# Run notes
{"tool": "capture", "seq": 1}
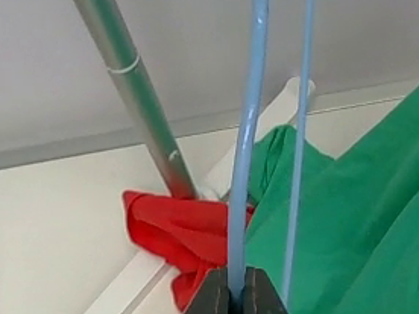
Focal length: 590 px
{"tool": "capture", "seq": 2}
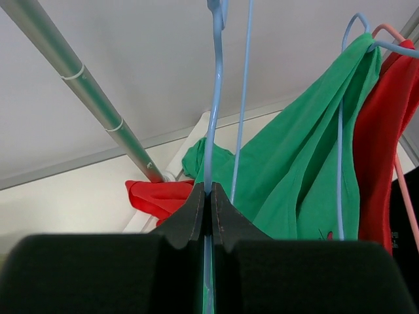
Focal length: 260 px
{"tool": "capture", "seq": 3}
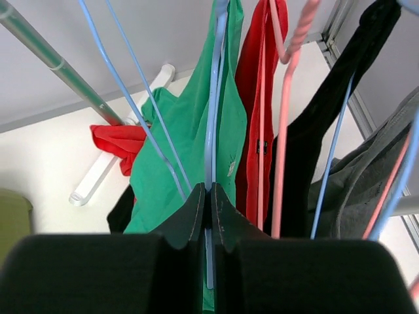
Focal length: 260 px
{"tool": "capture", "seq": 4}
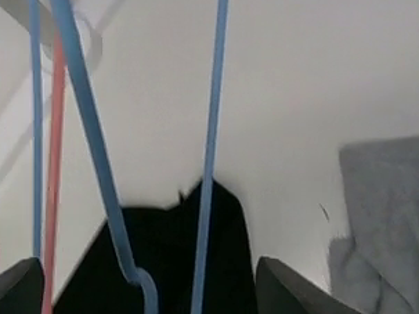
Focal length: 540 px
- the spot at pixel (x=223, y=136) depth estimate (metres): 0.476
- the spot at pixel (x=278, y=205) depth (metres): 0.459
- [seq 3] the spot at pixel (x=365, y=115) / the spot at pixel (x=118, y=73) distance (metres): 0.573
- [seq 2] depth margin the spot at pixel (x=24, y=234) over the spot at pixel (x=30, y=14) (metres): 0.348
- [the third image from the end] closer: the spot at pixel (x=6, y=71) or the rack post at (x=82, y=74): rack post at (x=82, y=74)
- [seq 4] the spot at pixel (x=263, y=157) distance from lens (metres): 0.468
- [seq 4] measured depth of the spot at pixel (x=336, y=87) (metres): 0.470
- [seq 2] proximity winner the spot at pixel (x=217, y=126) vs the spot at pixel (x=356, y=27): spot at pixel (x=356, y=27)
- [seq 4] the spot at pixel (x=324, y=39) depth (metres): 0.479
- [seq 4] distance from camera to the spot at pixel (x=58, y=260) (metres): 0.477
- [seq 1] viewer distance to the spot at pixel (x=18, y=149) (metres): 0.693
